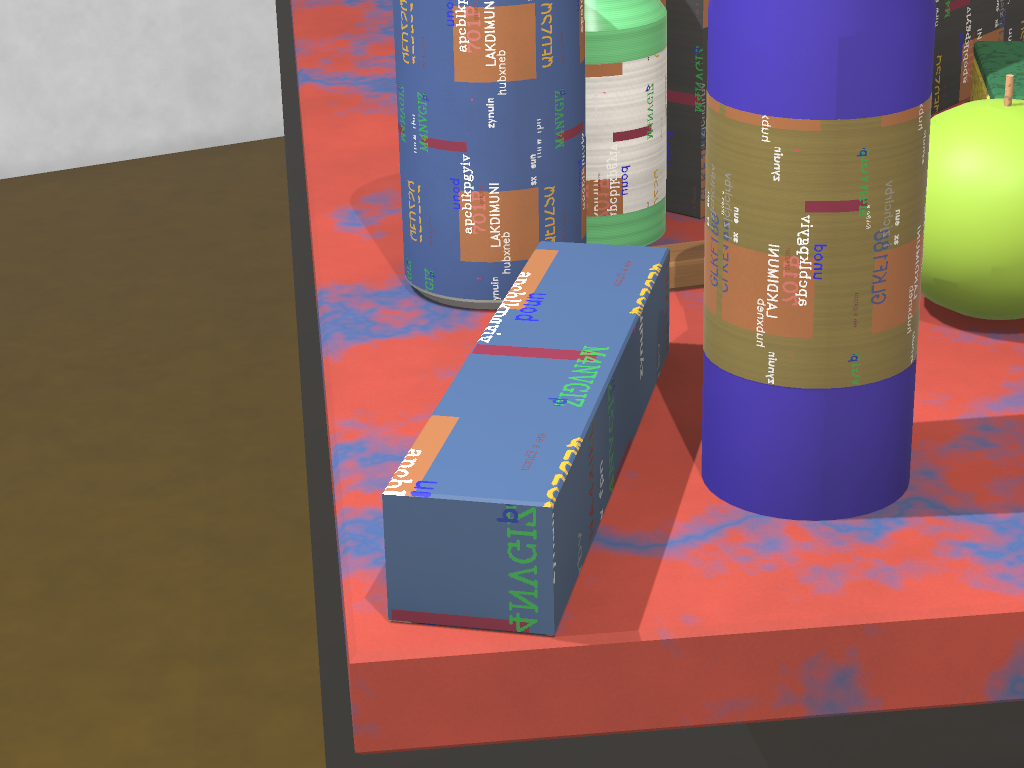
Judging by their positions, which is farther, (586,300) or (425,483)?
(586,300)

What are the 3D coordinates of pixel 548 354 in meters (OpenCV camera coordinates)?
(0.010, -0.008, 0.610)

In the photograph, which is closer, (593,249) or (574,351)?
(574,351)

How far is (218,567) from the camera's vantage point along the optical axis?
8.467 ft

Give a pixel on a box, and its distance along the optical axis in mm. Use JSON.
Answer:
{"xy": [528, 443], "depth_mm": 554}

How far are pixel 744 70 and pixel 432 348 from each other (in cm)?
19.8

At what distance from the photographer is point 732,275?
57.6 cm

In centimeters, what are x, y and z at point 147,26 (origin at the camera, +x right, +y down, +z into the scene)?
(-69.7, -68.4, 407.4)

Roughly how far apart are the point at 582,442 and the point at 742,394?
5.5 cm

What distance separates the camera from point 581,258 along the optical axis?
0.68 metres

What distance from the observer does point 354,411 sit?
668mm

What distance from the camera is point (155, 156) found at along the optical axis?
416.7 cm

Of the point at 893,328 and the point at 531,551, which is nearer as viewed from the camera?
the point at 531,551

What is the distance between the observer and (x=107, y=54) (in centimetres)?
405.9

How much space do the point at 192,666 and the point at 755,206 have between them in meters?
1.89

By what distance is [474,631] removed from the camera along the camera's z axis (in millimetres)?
539

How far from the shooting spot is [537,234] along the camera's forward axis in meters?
0.74

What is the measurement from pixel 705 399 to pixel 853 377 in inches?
1.88
